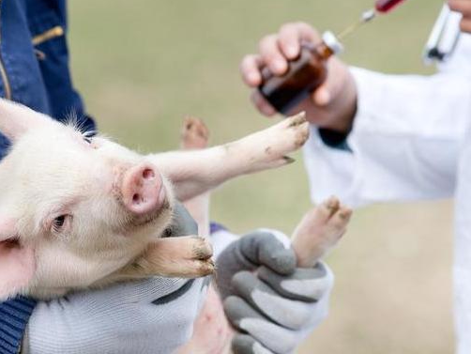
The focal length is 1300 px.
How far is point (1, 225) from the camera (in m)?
0.96
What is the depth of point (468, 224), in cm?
122.4
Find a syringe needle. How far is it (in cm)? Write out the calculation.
Pixel: (357, 23)
Endpoints: (338, 38), (374, 11)
Span in the image = √((374 − 338)² + (38 − 11)²) = 45 px
Physical span ≈ 4.5 cm
Depth = focal length × physical span / span in the image = 1300 × 4.5 / 45 = 130.0 cm
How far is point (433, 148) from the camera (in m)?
1.36
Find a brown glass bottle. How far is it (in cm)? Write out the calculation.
Pixel: (299, 75)
Endpoints: (269, 102), (337, 39)
Span in the image = √((337 − 269)² + (102 − 39)²) = 93 px
Physical span ≈ 8.9 cm
Depth = focal length × physical span / span in the image = 1300 × 8.9 / 93 = 124.4 cm
